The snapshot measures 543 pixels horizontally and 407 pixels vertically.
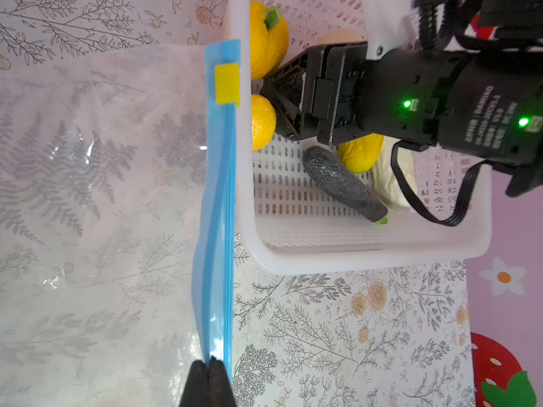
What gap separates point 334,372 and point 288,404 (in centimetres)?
7.7

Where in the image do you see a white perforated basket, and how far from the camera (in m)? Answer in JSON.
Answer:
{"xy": [365, 259], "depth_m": 0.263}

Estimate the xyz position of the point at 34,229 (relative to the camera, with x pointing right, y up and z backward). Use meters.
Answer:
(-0.188, -0.019, -0.193)

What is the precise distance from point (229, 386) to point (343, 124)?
0.210 metres

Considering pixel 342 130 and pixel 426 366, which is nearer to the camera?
pixel 342 130

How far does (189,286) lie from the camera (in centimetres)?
27.1

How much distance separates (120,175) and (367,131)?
0.219m

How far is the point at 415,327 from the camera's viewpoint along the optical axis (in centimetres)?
49.2

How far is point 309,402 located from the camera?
353mm

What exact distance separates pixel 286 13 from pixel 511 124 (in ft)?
0.741

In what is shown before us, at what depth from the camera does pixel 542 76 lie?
7.22 inches

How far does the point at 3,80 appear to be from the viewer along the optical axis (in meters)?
0.189

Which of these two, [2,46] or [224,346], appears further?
[2,46]

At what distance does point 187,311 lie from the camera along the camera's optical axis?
268 mm

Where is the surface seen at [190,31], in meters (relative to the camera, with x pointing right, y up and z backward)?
(-0.087, 0.169, -0.295)

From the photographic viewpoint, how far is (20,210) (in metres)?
0.189

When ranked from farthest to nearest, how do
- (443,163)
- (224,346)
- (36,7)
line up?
1. (443,163)
2. (36,7)
3. (224,346)

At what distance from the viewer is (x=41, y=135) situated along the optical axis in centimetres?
20.2
